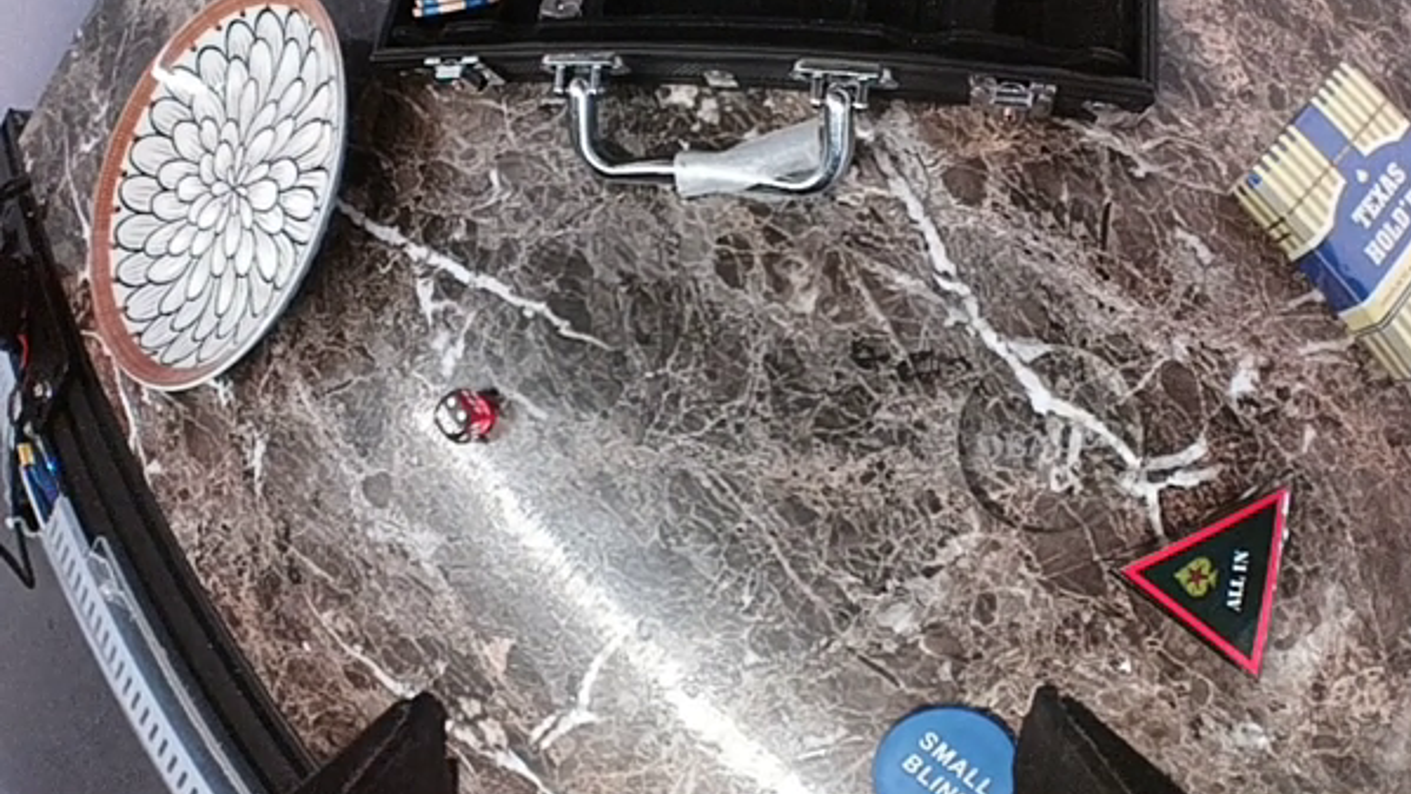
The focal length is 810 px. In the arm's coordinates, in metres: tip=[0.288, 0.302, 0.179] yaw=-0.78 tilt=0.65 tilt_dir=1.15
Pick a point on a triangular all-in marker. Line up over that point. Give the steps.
Triangular all-in marker: at (1211, 580)
Spot straight below the gripper: (868, 575)
Gap right in the picture ≈ 0.110 m
Gap up in the picture ≈ -0.005 m
Picture right, in the arm's axes = (cos(yaw), sin(yaw)) = (cos(-0.78), sin(-0.78)) = (0.711, -0.703)
Picture up, in the arm's axes = (-sin(yaw), cos(yaw)) = (0.703, 0.711)
Move = gap right · picture right + gap up · picture up = 0.110 · (0.711, -0.703) + (-0.005) · (0.703, 0.711) = (0.075, -0.081) m
Target = tip + move = (0.288, 0.302) + (0.075, -0.081) = (0.363, 0.221) m
Distance to move = √(0.075² + (-0.081)²) = 0.110 m
Lined up before the move (within 0.02 m)? 0.110 ≥ 0.02, so no
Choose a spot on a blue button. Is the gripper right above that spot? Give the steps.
Blue button: at (945, 764)
Spot straight below the gripper: (868, 575)
Gap right in the picture ≈ 0.026 m
Gap up in the picture ≈ -0.064 m
Picture right, in the arm's axes = (cos(yaw), sin(yaw)) = (cos(-0.78), sin(-0.78)) = (0.711, -0.703)
Picture up, in the arm's axes = (-sin(yaw), cos(yaw)) = (0.703, 0.711)
Move = gap right · picture right + gap up · picture up = 0.026 · (0.711, -0.703) + (-0.064) · (0.703, 0.711) = (-0.027, -0.064) m
Target = tip + move = (0.288, 0.302) + (-0.027, -0.064) = (0.261, 0.238) m
Distance to move = √((-0.027)² + (-0.064)²) = 0.069 m
Lined up (within 0.02 m)? 0.069 ≥ 0.02, so no
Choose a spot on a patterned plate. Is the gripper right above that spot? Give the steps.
Patterned plate: at (227, 144)
Spot straight below the gripper: (868, 575)
Gap right in the picture ≈ -0.314 m
Gap up in the picture ≈ 0.195 m
Picture right, in the arm's axes = (cos(yaw), sin(yaw)) = (cos(-0.78), sin(-0.78)) = (0.711, -0.703)
Picture up, in the arm's axes = (-sin(yaw), cos(yaw)) = (0.703, 0.711)
Move = gap right · picture right + gap up · picture up = -0.314 · (0.711, -0.703) + 0.195 · (0.703, 0.711) = (-0.086, 0.359) m
Target = tip + move = (0.288, 0.302) + (-0.086, 0.359) = (0.202, 0.661) m
Distance to move = √((-0.086)² + 0.359²) = 0.369 m
Lined up (within 0.02 m)? 0.369 ≥ 0.02, so no
